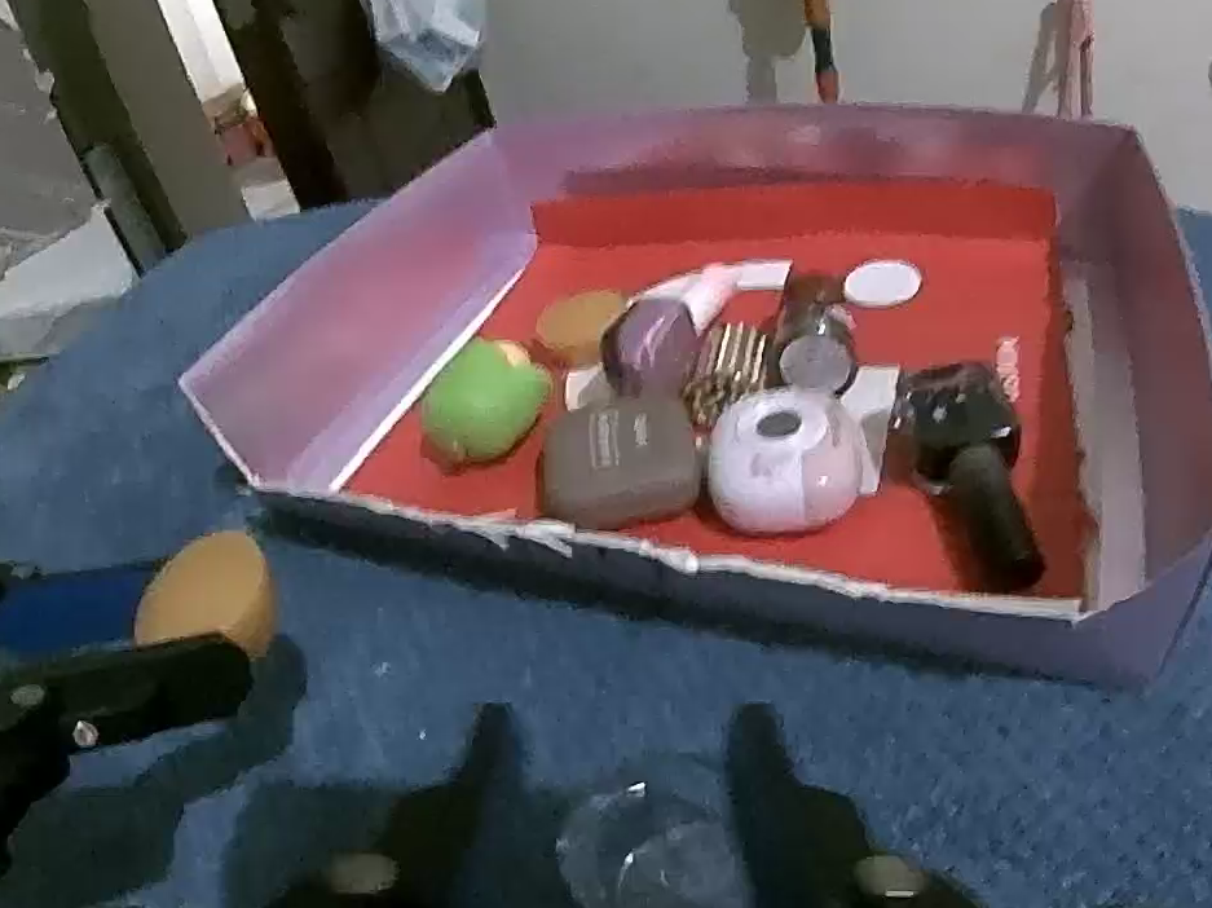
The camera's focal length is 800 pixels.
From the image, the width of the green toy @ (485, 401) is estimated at 4.7 centimetres.
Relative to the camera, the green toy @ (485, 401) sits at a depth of 26.7 centimetres.
